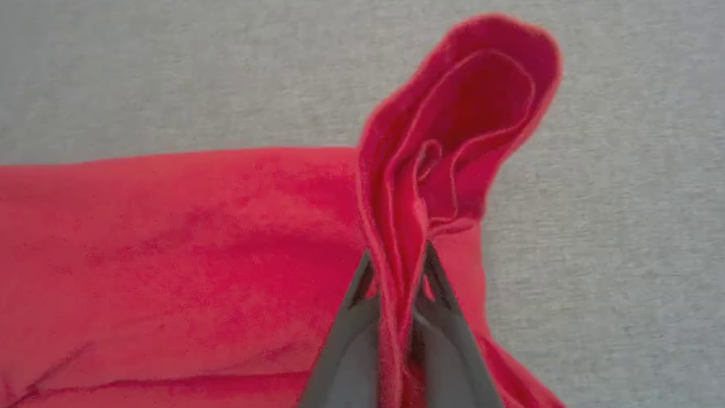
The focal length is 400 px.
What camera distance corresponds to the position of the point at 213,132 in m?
0.19

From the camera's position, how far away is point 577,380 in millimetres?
144

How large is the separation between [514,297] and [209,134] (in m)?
0.15

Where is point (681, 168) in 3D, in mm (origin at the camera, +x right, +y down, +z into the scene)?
(138, -15, 164)

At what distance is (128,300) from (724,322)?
0.767 feet

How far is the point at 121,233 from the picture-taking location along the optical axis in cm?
16.8

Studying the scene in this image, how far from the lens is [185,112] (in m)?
0.20

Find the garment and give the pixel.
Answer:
[452,132]

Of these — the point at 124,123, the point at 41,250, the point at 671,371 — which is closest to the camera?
the point at 671,371

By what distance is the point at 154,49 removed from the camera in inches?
8.55

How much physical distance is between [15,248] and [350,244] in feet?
0.47

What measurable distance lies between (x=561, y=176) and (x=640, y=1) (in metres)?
0.11

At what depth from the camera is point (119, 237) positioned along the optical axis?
0.17 meters

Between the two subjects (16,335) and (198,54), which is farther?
(198,54)

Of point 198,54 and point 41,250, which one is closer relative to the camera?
point 41,250

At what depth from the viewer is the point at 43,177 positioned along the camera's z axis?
0.18 m

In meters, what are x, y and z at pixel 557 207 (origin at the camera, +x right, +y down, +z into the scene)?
(0.082, 0.002, 0.163)

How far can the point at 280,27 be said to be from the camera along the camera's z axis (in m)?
0.21
